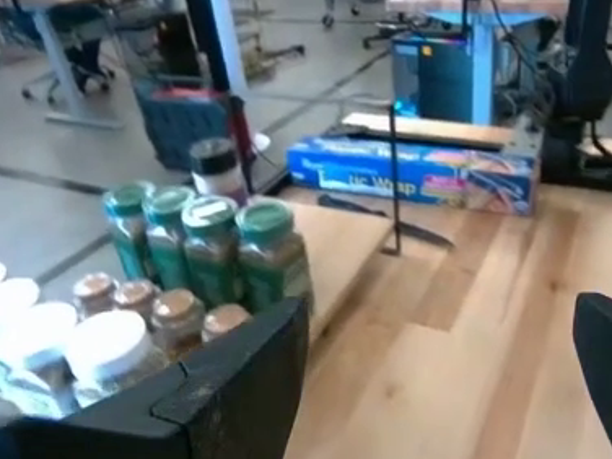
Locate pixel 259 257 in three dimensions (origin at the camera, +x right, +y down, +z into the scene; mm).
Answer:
(-34, 22, 421)

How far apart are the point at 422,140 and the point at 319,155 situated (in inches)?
8.37

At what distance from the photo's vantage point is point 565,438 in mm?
376

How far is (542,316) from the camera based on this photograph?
0.489 metres

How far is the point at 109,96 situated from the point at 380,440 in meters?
4.382

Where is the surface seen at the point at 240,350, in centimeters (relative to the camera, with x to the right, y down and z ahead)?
(-0.9, 1.8, 8.0)

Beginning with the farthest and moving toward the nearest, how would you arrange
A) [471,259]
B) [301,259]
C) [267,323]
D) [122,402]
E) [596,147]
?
[596,147] > [471,259] > [301,259] > [267,323] > [122,402]

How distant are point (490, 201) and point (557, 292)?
176 mm

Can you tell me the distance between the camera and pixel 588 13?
1.865 feet

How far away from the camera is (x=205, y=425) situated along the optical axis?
65 mm

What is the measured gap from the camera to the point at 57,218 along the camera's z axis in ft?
8.946

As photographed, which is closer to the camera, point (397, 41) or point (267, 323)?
point (267, 323)

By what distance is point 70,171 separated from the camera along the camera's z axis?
126.31 inches

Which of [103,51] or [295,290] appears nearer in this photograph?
[295,290]

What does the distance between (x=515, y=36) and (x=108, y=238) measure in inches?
83.67

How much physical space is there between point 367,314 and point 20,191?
2981 mm

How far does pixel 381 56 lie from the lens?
453.4 cm

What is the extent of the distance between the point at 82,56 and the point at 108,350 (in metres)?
4.571

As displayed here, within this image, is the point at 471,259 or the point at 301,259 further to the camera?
the point at 471,259

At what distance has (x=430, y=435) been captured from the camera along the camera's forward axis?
40.1 centimetres

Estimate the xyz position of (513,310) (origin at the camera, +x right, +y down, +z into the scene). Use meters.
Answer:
(0.208, 0.081, 0.504)

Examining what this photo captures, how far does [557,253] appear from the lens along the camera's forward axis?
1.876 ft

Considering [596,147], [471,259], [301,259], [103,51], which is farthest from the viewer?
[103,51]
